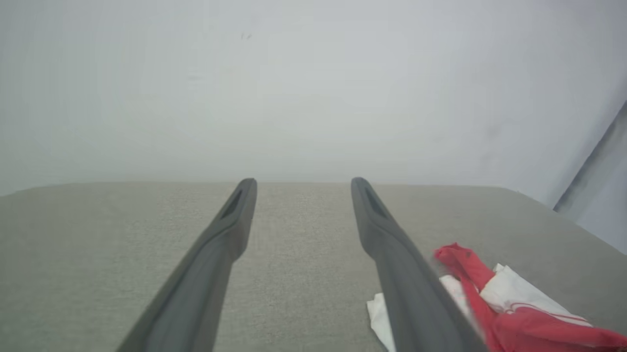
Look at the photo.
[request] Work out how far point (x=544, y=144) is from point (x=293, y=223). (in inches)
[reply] 37.2 inches.
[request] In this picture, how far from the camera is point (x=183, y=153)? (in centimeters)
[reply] 55.4 centimeters.
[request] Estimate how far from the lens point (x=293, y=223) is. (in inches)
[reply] 13.8 inches.
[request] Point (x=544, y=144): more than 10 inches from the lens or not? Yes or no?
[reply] Yes.
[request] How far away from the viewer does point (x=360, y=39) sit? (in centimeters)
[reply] 52.4 centimeters.
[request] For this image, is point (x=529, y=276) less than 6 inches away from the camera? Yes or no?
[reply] No.
